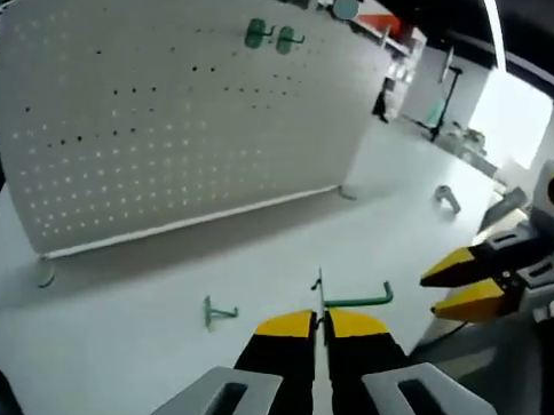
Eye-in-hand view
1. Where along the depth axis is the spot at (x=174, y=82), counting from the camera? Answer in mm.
Relative to the camera, the spot at (x=174, y=82) sits at a depth of 260 mm.
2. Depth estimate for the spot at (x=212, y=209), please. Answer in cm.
The estimated depth of the spot at (x=212, y=209) from the camera is 42.9 cm.
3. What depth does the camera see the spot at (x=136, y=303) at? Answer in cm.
The camera sees the spot at (x=136, y=303) at a depth of 26.8 cm.
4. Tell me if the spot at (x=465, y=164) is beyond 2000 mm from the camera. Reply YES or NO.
NO
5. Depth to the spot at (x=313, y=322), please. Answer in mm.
In this image, the depth of the spot at (x=313, y=322) is roughly 91 mm.
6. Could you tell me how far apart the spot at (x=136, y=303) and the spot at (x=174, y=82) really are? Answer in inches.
The spot at (x=136, y=303) and the spot at (x=174, y=82) sit about 11.2 in from each other.
